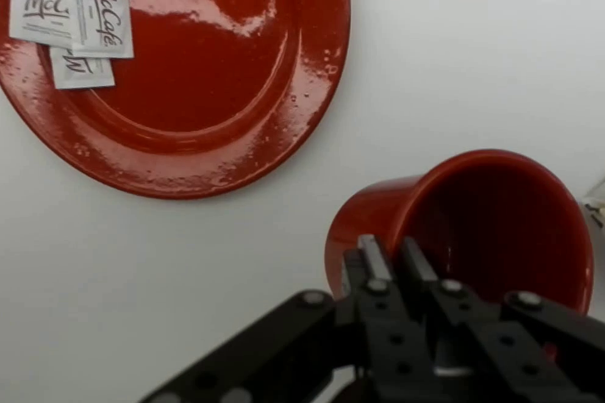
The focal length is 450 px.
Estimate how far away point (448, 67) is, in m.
0.35
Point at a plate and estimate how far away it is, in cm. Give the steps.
Position in the image: (205, 164)
Endpoints: (8, 99), (330, 99)
Apparent size = 330 - 8 = 322 px
Real size ~ 24.4 cm
Distance = focal length * real size / apparent size = 450 * 24.4 / 322 = 34.1 cm
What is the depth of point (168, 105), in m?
0.35
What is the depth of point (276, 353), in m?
0.10
